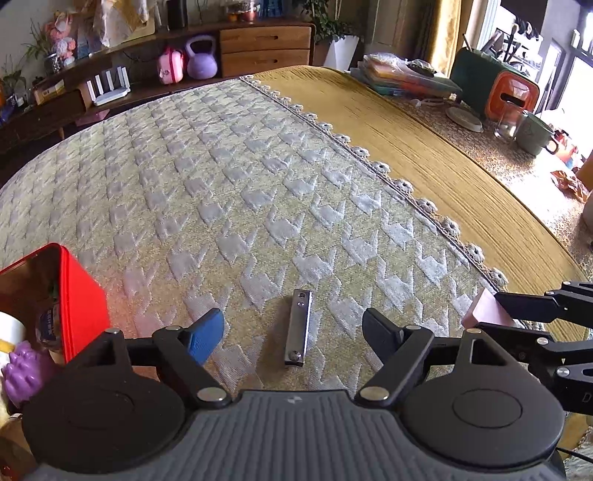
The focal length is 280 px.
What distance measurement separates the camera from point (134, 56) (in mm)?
1208

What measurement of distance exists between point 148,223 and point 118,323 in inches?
3.89

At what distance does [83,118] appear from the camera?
125.4cm

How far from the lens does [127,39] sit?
1045 millimetres

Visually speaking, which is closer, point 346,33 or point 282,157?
point 282,157

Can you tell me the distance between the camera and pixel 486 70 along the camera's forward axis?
0.361 metres

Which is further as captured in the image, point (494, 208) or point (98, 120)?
point (98, 120)

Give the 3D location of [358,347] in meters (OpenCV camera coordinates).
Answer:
(0.043, 0.067, 0.174)

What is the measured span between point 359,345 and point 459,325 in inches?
3.39

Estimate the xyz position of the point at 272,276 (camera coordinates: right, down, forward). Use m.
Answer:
(-0.015, 0.022, 0.206)

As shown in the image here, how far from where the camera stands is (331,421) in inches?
1.94

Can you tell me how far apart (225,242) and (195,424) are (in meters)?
0.184

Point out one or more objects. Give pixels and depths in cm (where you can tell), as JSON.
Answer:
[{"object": "mustard cloth", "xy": [426, 155], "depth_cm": 32.4}, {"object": "drinking glass", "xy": [508, 123]}, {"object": "green mug", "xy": [532, 132]}, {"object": "patterned cloth", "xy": [207, 177], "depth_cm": 27.2}]

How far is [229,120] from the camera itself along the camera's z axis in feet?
1.139

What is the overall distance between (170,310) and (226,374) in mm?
63

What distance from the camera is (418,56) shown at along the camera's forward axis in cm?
120.8

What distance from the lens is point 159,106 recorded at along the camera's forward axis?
1.266 ft
